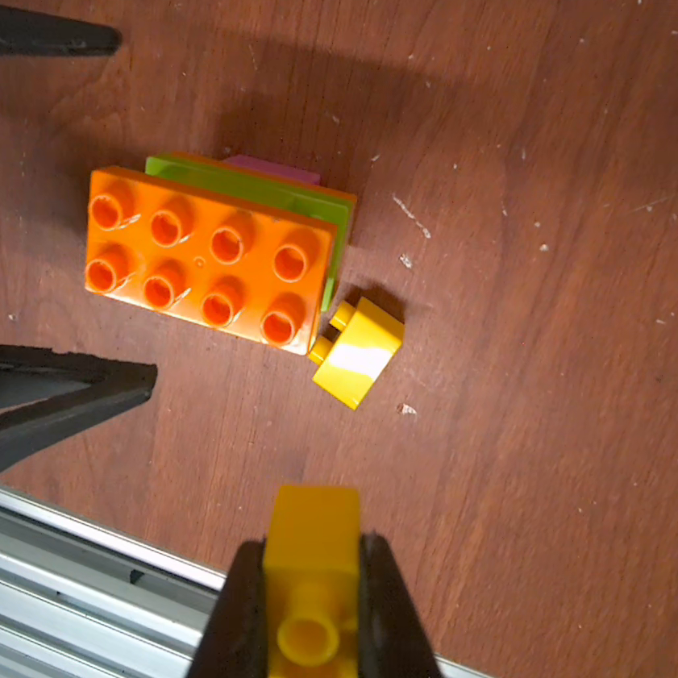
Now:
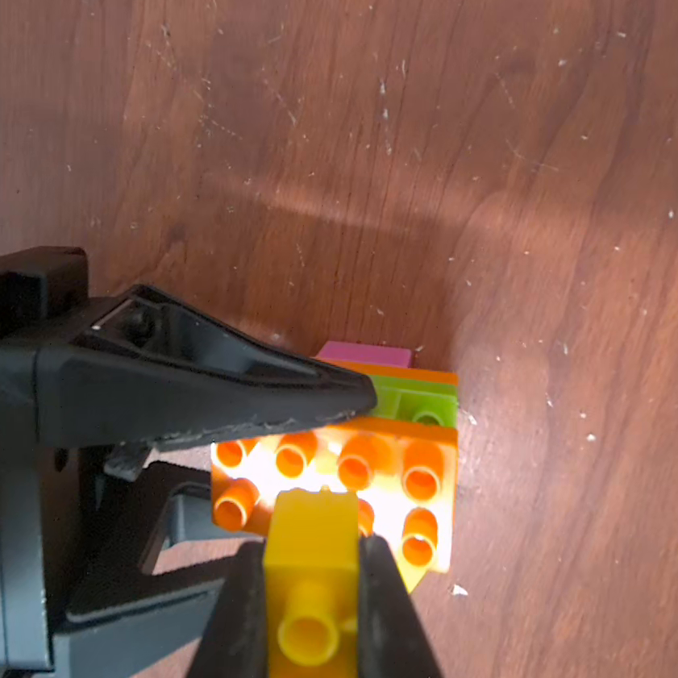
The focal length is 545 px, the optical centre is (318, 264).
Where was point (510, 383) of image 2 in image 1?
[466, 192]
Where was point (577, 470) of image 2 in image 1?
[529, 282]
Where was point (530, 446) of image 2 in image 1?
[483, 258]
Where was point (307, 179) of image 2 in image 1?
out of view
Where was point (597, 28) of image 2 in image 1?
out of view
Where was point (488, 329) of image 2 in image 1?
[446, 134]
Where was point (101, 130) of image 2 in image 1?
out of view
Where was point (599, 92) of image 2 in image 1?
out of view
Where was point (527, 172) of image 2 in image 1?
out of view
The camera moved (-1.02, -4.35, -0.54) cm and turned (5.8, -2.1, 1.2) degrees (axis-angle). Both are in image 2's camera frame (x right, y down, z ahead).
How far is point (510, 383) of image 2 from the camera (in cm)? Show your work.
Match in image 1: (466, 192)
Lens distortion: small, but non-square pixels can throw off triangulation
Depth ~ 18.8 cm
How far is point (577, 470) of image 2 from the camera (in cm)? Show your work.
Match in image 1: (529, 282)
Lens distortion: small, but non-square pixels can throw off triangulation
Depth ~ 18.7 cm
